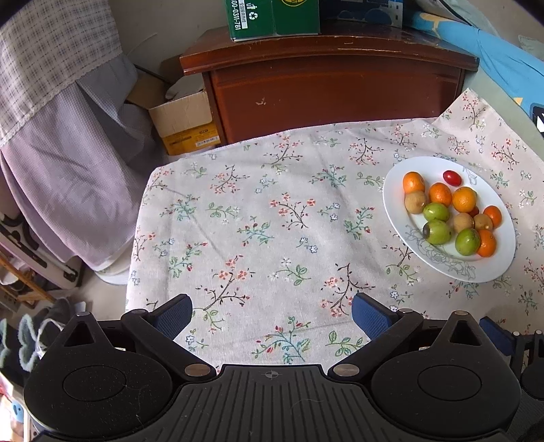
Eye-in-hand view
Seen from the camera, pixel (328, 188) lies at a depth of 12.3 inches.
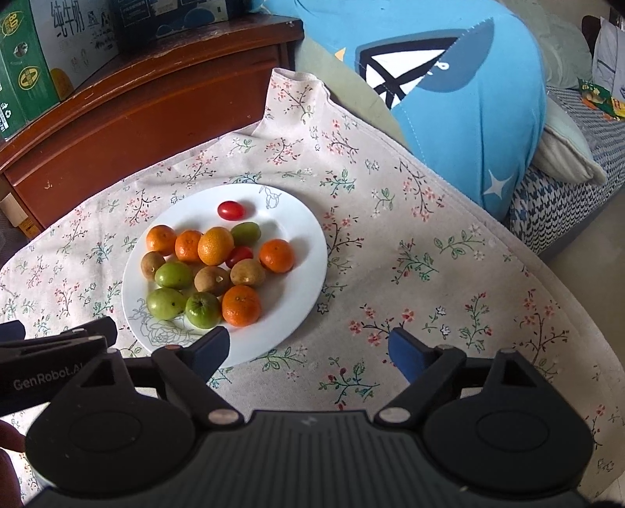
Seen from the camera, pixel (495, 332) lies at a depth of 8.2 inches.
